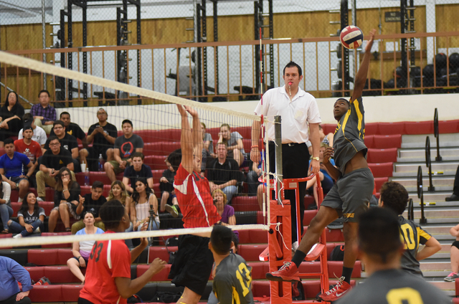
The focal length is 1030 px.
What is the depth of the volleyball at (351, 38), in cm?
1010.2
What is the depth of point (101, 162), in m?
21.406
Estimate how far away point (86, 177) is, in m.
19.906
